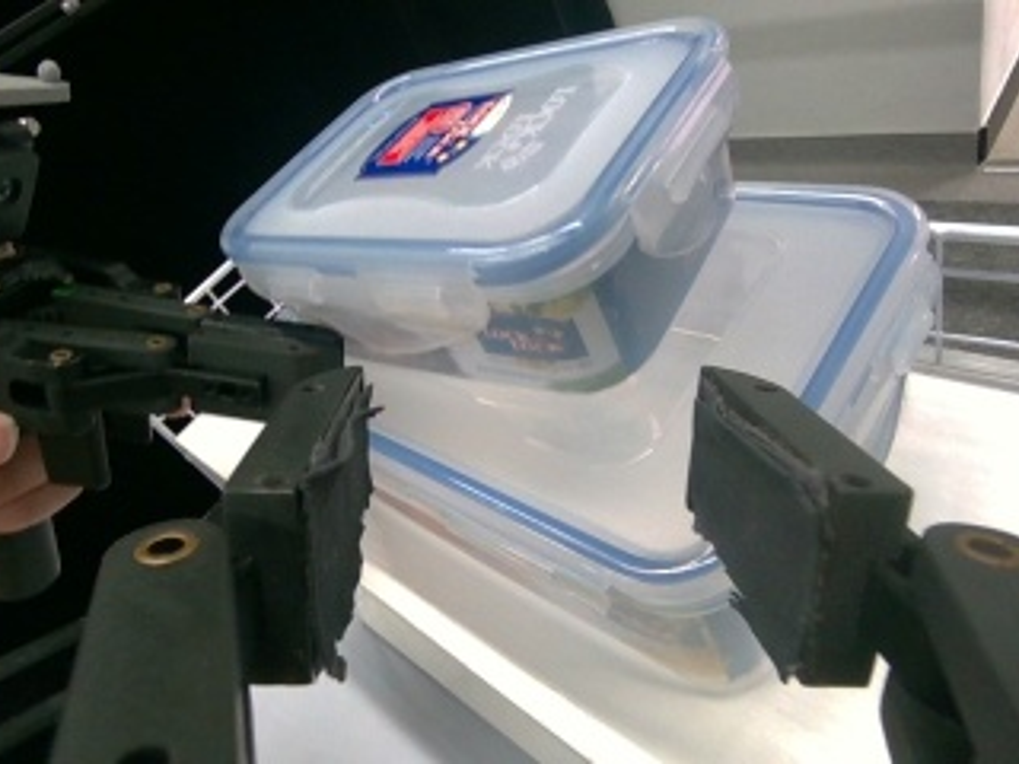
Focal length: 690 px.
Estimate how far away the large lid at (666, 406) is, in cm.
16.4
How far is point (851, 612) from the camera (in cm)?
6.9
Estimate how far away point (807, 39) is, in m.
1.451
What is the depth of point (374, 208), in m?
0.166
